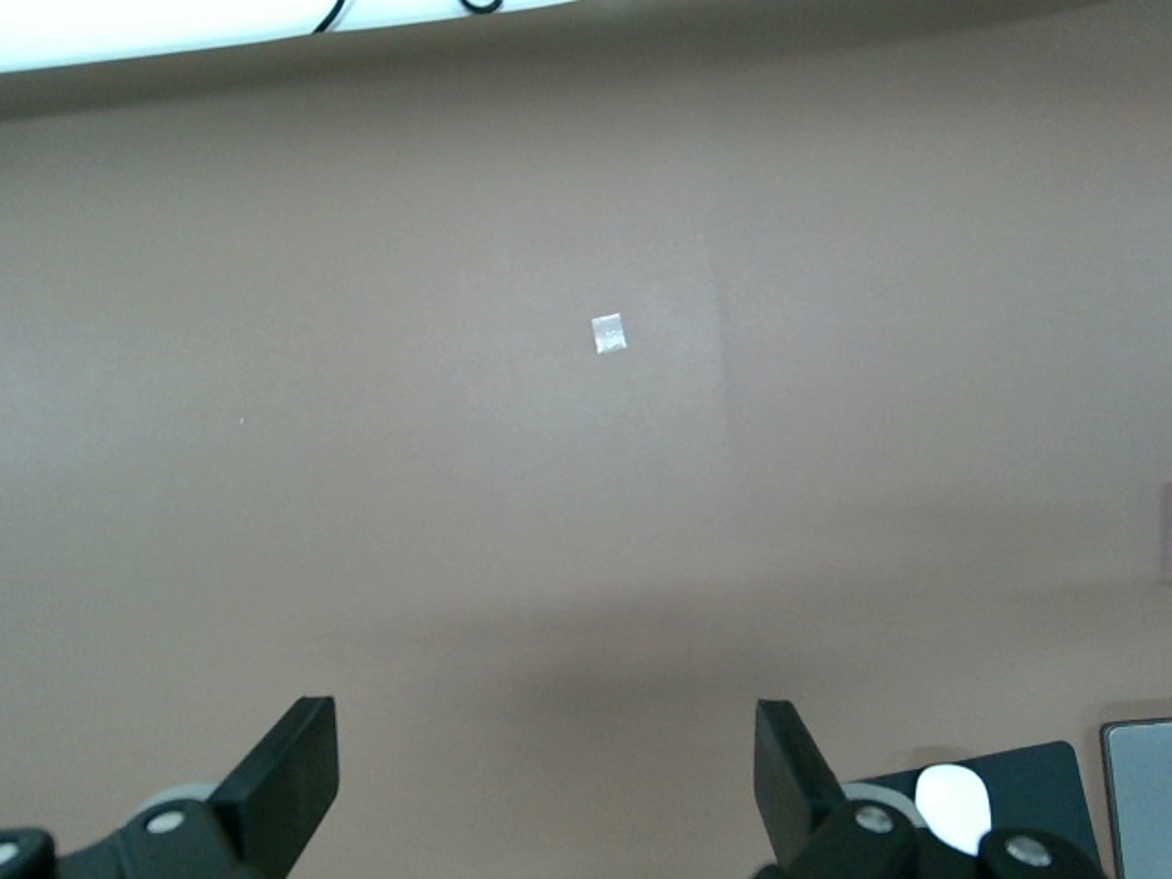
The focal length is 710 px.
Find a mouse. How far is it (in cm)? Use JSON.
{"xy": [951, 801], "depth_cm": 56.4}
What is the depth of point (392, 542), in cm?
60.8
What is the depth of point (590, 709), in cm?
60.3
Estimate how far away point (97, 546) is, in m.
0.623
